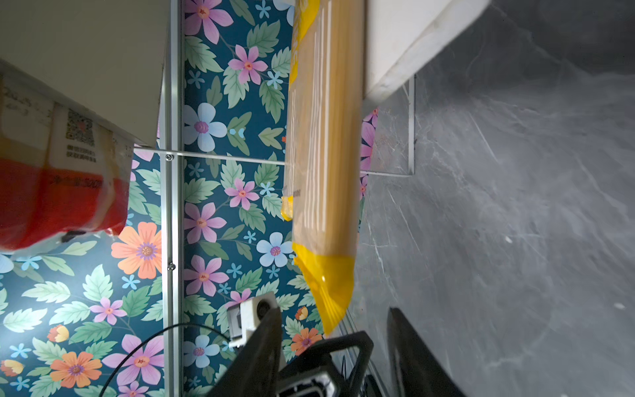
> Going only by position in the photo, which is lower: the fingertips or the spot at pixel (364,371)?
The spot at pixel (364,371)
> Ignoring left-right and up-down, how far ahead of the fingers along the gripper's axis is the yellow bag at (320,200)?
3.1 centimetres
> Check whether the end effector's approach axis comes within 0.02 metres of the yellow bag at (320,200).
No
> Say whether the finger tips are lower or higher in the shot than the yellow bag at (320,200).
Lower
